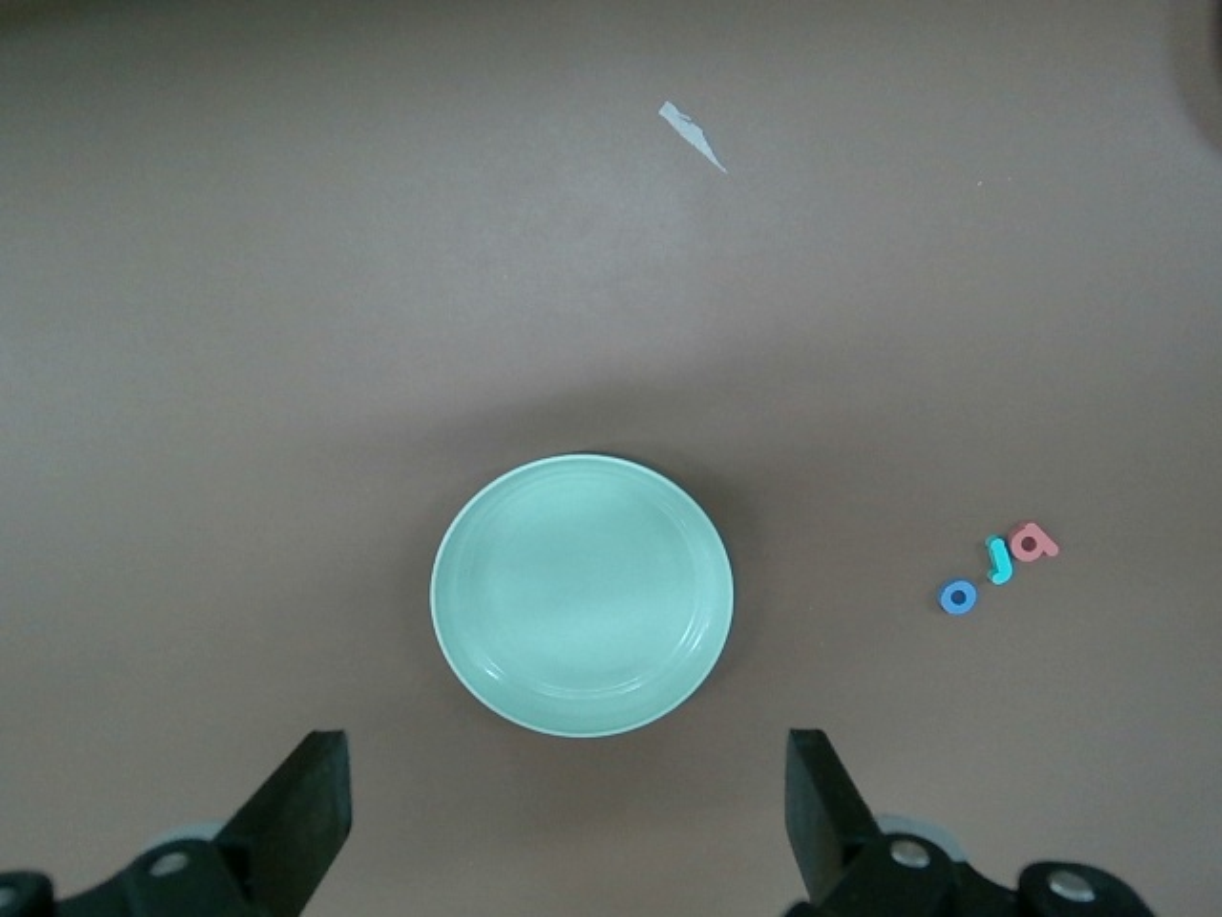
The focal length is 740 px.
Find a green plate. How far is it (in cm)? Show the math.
Location: (583, 583)
Endpoints: (432, 596), (732, 596)
Size in pixels = 732 − 432 = 300 px
Physical size ≈ 19.8 cm
Depth = focal length × physical size ÷ size in pixels = 740 × 19.8 ÷ 300 = 48.8 cm
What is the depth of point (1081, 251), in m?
0.470
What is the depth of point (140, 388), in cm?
48.0
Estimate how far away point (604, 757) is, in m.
0.541
